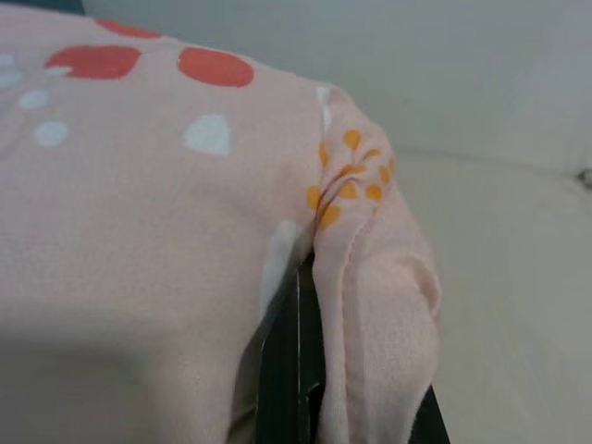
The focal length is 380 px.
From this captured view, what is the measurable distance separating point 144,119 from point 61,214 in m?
0.027

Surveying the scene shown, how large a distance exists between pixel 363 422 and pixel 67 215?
6.3cm

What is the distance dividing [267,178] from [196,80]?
0.034m

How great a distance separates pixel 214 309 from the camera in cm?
7.3

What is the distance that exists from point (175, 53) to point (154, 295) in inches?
2.75

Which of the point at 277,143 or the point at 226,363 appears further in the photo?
the point at 277,143

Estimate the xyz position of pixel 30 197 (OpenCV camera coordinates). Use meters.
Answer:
(-0.049, -0.004, 0.069)

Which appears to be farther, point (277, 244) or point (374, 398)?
point (277, 244)

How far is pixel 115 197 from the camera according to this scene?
2.81 inches

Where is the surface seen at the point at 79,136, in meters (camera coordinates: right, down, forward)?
(-0.045, -0.017, 0.078)

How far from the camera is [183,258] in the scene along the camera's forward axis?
7.1 cm

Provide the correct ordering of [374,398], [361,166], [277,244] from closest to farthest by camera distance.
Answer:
1. [374,398]
2. [277,244]
3. [361,166]

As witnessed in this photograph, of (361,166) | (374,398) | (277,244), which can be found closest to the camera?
(374,398)

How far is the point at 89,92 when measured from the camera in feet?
0.284

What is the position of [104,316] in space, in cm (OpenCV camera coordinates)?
(-3.3, 1.7, 6.5)

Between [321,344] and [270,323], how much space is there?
1.6cm

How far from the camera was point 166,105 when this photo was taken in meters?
0.087

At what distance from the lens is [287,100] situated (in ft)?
0.355

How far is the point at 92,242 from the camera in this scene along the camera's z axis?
0.067 meters

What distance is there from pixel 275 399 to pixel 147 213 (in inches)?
1.60

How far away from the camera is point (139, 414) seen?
7.1cm

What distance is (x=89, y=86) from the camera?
0.088 meters
